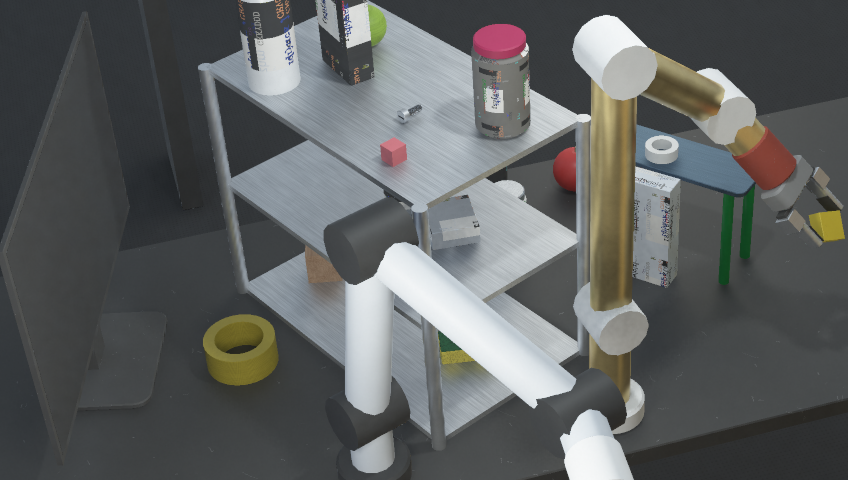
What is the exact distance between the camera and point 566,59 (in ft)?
14.666

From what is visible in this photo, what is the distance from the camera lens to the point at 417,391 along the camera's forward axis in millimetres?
2415

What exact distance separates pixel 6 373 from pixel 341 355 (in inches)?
20.74

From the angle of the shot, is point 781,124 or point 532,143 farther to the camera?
point 781,124

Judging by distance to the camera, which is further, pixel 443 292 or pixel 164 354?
pixel 164 354

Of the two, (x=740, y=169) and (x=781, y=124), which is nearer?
(x=740, y=169)

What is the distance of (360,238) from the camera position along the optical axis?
6.350 ft

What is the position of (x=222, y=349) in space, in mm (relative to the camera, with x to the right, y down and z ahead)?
(-315, 171, 2521)

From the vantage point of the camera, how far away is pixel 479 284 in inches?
89.59

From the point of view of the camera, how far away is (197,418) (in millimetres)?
2414

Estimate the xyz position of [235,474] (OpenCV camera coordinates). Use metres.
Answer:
(-0.270, 0.336, 2.316)

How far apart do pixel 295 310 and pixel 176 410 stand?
269 mm

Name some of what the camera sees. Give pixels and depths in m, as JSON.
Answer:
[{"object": "block", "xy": [393, 152], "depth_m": 2.141}]

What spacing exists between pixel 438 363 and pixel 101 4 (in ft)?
9.784

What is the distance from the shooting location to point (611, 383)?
1948 millimetres

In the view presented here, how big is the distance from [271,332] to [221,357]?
89 millimetres

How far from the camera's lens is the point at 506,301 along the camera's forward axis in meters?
2.568

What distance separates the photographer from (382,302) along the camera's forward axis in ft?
6.646
